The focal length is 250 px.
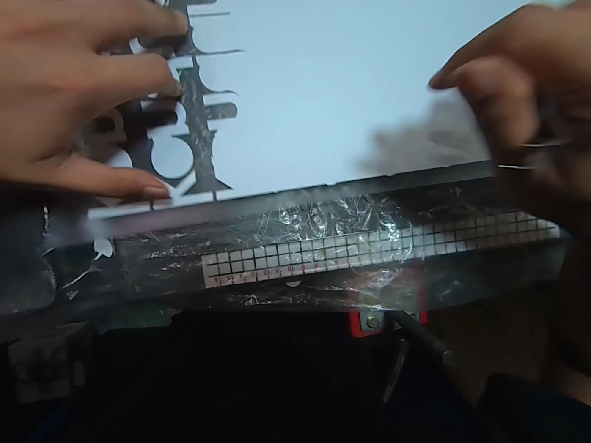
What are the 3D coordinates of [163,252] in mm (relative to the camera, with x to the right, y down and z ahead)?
(-106, 25, 202)

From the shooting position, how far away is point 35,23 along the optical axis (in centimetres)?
11.2

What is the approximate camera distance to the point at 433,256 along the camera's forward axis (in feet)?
0.727

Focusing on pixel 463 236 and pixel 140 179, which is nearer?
pixel 140 179

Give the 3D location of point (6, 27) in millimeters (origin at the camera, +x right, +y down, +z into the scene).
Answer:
(-123, -83, 106)

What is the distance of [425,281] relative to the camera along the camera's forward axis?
0.243m

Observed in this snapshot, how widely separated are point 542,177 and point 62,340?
4.289 feet

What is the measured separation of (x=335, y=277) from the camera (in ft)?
0.777

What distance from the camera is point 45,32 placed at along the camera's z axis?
114 millimetres

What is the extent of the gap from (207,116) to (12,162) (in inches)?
4.57

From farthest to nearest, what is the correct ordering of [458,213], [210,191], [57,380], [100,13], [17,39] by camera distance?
[57,380] > [458,213] > [210,191] > [100,13] > [17,39]

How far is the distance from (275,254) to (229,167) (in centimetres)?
8.1

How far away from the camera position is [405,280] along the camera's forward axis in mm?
236

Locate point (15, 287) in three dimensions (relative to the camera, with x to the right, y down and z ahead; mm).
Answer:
(-222, 52, 197)

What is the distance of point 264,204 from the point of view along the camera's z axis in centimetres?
20.7

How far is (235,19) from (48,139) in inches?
6.17

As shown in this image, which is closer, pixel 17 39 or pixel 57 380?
pixel 17 39

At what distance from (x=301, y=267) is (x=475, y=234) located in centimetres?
16.0

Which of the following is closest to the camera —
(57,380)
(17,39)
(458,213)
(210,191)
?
(17,39)

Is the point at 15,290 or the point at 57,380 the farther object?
the point at 57,380

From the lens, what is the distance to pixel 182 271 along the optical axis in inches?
8.02

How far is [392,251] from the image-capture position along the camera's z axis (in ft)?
0.722

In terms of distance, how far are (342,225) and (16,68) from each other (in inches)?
8.10
